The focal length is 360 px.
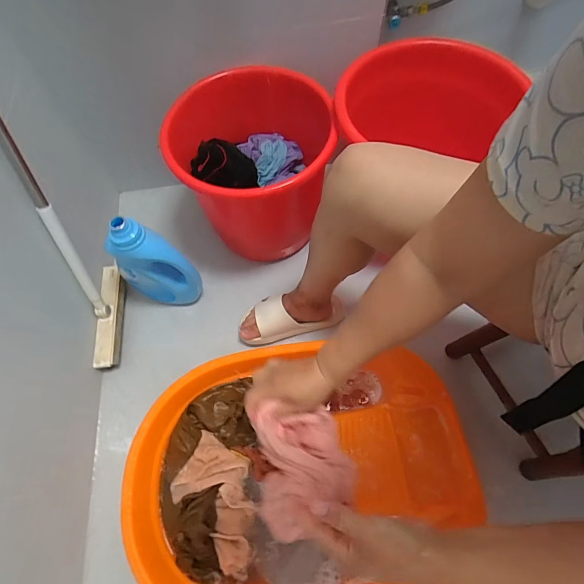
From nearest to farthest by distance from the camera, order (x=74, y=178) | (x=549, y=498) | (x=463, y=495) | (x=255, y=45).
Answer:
1. (x=463, y=495)
2. (x=549, y=498)
3. (x=255, y=45)
4. (x=74, y=178)

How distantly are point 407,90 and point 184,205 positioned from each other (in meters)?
0.727

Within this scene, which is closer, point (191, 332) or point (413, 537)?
point (413, 537)

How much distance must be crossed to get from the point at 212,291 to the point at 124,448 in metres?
0.393

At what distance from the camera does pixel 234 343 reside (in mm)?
902

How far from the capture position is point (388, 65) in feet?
2.155

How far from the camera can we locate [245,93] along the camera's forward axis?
2.622 ft

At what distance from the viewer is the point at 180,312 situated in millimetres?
870

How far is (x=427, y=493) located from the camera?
1.801 feet

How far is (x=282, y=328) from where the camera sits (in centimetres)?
79.1

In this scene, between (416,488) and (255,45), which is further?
(255,45)

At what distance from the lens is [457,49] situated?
66.2 cm

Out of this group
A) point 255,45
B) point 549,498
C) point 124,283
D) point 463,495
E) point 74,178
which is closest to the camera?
point 463,495

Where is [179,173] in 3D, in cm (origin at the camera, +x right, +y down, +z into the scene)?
(-20.3, -21.5, 64.3)

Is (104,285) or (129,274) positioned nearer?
(129,274)

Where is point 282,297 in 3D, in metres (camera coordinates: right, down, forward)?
(-0.021, 0.012, 0.798)

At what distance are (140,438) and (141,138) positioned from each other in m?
0.721

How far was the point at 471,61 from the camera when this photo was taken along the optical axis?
68.5 centimetres

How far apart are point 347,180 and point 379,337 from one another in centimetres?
19.3

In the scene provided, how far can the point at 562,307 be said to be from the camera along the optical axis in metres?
0.372

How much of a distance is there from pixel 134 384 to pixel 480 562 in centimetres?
72.2

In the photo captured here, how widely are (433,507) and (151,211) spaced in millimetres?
1048

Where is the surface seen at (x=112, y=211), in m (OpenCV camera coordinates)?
(-0.535, -0.241, 1.061)
